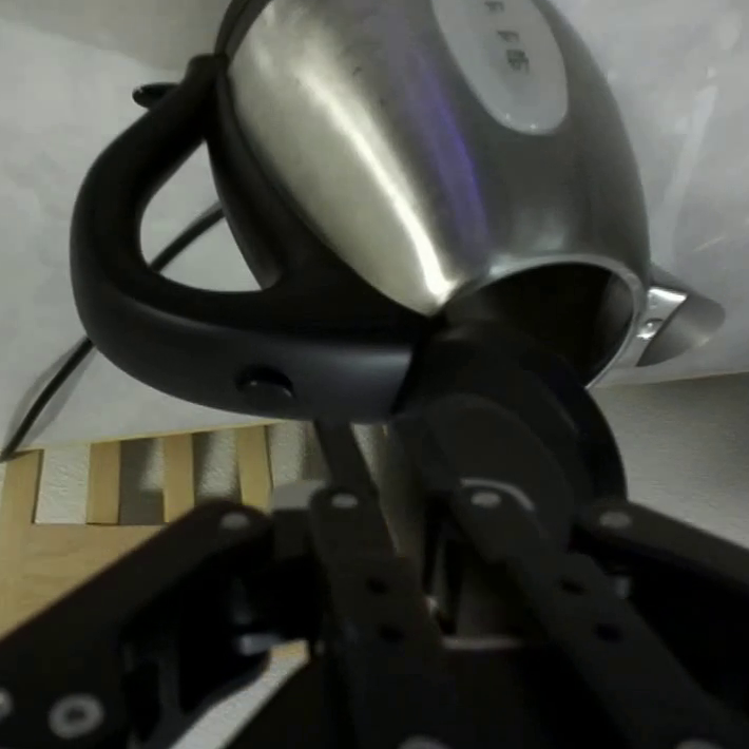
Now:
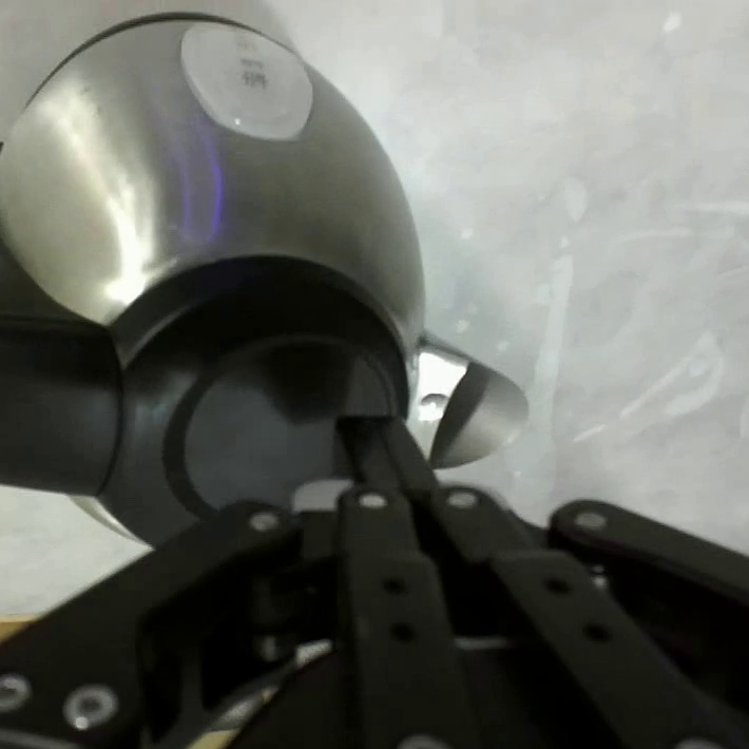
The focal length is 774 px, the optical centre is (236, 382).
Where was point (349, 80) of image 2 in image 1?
out of view
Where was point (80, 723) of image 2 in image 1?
on the gripper
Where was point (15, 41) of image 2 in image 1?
out of view
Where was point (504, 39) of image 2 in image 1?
out of view
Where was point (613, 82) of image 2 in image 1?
out of view
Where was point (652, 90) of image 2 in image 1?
out of view
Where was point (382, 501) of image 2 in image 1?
on the gripper
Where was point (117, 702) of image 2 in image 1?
on the gripper
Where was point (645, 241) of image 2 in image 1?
out of view
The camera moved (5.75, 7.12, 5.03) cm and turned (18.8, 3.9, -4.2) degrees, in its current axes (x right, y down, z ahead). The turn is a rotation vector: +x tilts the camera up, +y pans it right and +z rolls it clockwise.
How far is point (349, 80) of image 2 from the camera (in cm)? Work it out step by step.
Same point in image 1: out of view, so can't triangulate
Depth by eye ≈ 36.1 cm
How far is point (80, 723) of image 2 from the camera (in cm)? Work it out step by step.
Same point in image 1: it moves with the camera, so can't triangulate
Depth by eye ≈ 8.6 cm
